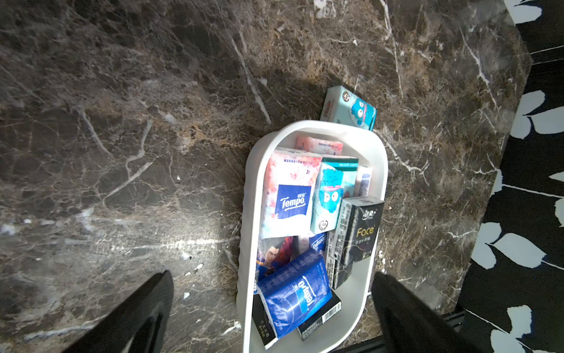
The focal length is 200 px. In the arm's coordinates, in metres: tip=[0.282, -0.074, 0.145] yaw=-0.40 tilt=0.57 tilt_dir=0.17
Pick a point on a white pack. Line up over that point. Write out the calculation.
White pack: pixel (291, 199)
Where the gripper would land: (218, 203)
Offset right in the picture ≈ 0.049 m
Offset up in the picture ≈ 0.014 m
Picture right, in the arm's axes = (cos(yaw), sin(yaw)) = (cos(-0.40), sin(-0.40)) = (0.921, -0.389)
Picture up, in the arm's axes = (-sin(yaw), cos(yaw)) = (0.389, 0.921)
Move = offset right * picture right + offset up * picture up = 0.049 * (0.921, -0.389) + 0.014 * (0.389, 0.921) = (0.051, -0.006) m
Target = tip + move = (0.282, -0.074) + (0.051, -0.006) = (0.333, -0.080) m
Length of the move = sqrt(0.051^2 + (-0.006)^2) = 0.051 m
Lined up already (within 0.02 m)? 0.051 >= 0.02, so no
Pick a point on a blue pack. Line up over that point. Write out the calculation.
Blue pack: pixel (293, 293)
Where the gripper would land: (218, 203)
Offset right in the picture ≈ 0.055 m
Offset up in the picture ≈ -0.079 m
Picture right, in the arm's axes = (cos(yaw), sin(yaw)) = (cos(-0.40), sin(-0.40)) = (0.921, -0.389)
Picture up, in the arm's axes = (-sin(yaw), cos(yaw)) = (0.389, 0.921)
Move = offset right * picture right + offset up * picture up = 0.055 * (0.921, -0.389) + (-0.079) * (0.389, 0.921) = (0.020, -0.094) m
Target = tip + move = (0.282, -0.074) + (0.020, -0.094) = (0.302, -0.168) m
Length of the move = sqrt(0.020^2 + (-0.094)^2) = 0.096 m
Lined up already (within 0.02 m)? 0.096 >= 0.02, so no
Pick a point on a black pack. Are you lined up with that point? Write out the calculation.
Black pack: pixel (363, 228)
Where the gripper would land: (218, 203)
Offset right in the picture ≈ 0.126 m
Offset up in the picture ≈ -0.023 m
Picture right, in the arm's axes = (cos(yaw), sin(yaw)) = (cos(-0.40), sin(-0.40)) = (0.921, -0.389)
Picture up, in the arm's axes = (-sin(yaw), cos(yaw)) = (0.389, 0.921)
Move = offset right * picture right + offset up * picture up = 0.126 * (0.921, -0.389) + (-0.023) * (0.389, 0.921) = (0.107, -0.070) m
Target = tip + move = (0.282, -0.074) + (0.107, -0.070) = (0.389, -0.144) m
Length of the move = sqrt(0.107^2 + (-0.070)^2) = 0.128 m
Lined up (within 0.02 m)? 0.128 >= 0.02, so no
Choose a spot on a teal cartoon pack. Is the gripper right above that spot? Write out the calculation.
Teal cartoon pack: pixel (331, 196)
Where the gripper would land: (218, 203)
Offset right in the picture ≈ 0.095 m
Offset up in the picture ≈ 0.010 m
Picture right, in the arm's axes = (cos(yaw), sin(yaw)) = (cos(-0.40), sin(-0.40)) = (0.921, -0.389)
Picture up, in the arm's axes = (-sin(yaw), cos(yaw)) = (0.389, 0.921)
Move = offset right * picture right + offset up * picture up = 0.095 * (0.921, -0.389) + 0.010 * (0.389, 0.921) = (0.091, -0.028) m
Target = tip + move = (0.282, -0.074) + (0.091, -0.028) = (0.373, -0.102) m
Length of the move = sqrt(0.091^2 + (-0.028)^2) = 0.095 m
Lined up (within 0.02 m)? 0.095 >= 0.02, so no
